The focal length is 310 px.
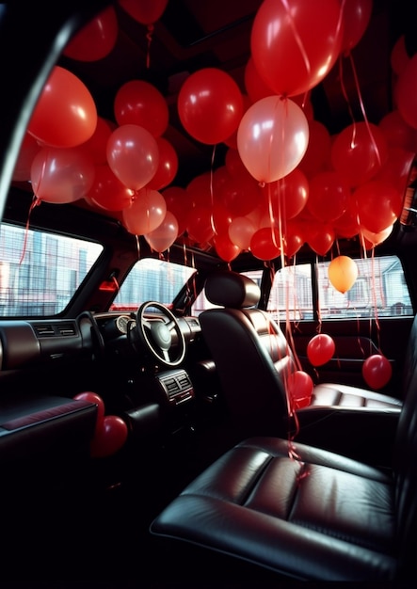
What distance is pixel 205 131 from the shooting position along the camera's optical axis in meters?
1.42

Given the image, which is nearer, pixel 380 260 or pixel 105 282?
pixel 105 282

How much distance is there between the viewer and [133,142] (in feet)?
4.79

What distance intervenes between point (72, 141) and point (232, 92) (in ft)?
2.41

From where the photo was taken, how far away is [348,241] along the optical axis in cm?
327

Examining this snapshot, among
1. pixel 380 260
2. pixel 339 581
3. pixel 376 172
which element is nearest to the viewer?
pixel 339 581

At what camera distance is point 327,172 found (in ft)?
6.47

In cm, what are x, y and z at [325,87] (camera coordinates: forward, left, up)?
(181, -69, 122)

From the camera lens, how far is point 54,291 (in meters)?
2.54

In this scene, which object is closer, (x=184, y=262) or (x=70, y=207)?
(x=70, y=207)

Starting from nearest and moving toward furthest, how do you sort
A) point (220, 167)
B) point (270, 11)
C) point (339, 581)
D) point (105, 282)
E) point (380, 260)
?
point (339, 581), point (270, 11), point (220, 167), point (105, 282), point (380, 260)

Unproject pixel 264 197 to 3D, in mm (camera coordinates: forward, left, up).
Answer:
(2137, -393, 678)

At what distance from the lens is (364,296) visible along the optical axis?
10.8 feet

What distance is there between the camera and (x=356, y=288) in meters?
3.32

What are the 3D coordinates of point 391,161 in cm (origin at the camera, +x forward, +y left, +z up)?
(191, -114, 83)

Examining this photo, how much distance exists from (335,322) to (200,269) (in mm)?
1733

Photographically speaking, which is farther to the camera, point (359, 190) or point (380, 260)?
point (380, 260)

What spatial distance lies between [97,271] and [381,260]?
2.91 meters

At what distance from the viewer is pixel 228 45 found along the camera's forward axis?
1.50 meters

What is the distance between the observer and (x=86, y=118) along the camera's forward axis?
48.3 inches

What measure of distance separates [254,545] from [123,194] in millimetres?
1703

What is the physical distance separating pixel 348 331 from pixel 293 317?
587mm

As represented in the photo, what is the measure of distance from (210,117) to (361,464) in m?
1.61
